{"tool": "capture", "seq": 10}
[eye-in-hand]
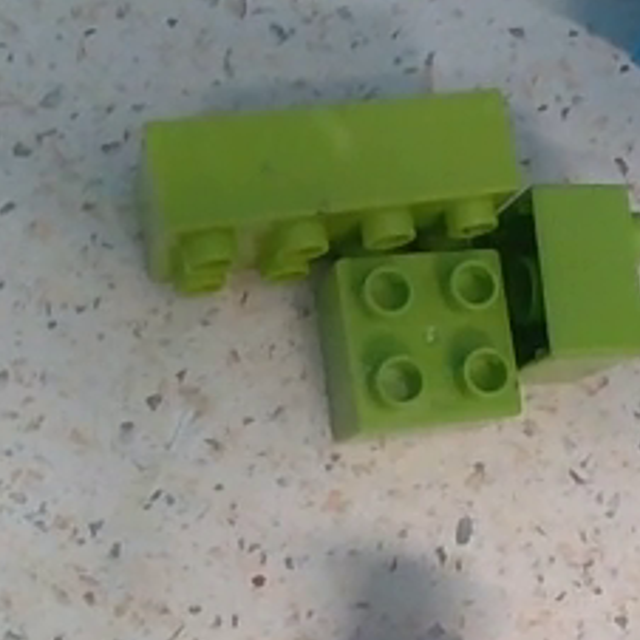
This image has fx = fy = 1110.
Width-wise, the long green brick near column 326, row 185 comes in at 25 mm.
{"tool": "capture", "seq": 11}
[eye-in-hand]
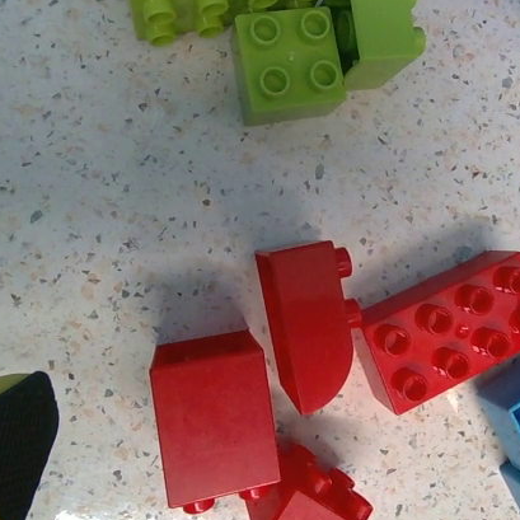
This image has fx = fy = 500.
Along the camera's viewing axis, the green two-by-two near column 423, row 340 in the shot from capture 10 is 199 mm out.
